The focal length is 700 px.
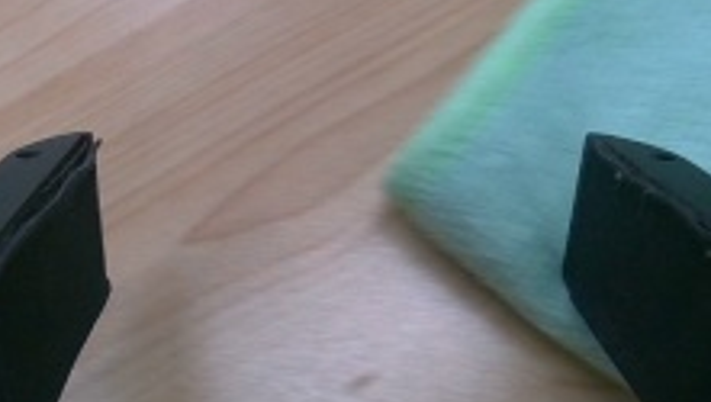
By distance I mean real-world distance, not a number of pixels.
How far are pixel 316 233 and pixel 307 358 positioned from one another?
0.073ft

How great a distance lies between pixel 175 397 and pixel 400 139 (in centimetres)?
6.1

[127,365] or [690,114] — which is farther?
[690,114]

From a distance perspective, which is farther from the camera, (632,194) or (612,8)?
(612,8)

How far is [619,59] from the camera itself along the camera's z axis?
0.14 m

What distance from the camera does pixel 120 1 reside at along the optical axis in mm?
147

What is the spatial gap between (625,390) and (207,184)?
7.8 centimetres

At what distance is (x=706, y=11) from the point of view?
0.473ft

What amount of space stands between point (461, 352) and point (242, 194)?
47 millimetres

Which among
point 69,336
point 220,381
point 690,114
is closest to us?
point 69,336

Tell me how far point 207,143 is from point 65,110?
0.03 metres

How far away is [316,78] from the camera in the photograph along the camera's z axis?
0.14 meters

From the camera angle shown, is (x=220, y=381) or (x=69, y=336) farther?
(x=220, y=381)

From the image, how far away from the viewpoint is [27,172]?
8.6 cm

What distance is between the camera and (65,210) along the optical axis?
0.09m

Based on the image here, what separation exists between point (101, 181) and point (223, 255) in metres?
0.03

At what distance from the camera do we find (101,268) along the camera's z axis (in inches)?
4.27

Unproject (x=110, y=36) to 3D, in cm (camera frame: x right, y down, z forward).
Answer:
(-5.2, -3.5, 14.2)

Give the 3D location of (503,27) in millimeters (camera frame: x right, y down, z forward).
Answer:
(29, -35, 143)

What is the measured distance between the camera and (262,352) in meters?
0.11

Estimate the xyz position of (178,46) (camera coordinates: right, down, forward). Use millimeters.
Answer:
(-37, -32, 141)

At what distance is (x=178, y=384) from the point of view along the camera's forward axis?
0.11 m

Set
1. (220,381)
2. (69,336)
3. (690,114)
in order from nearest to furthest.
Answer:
(69,336) < (220,381) < (690,114)
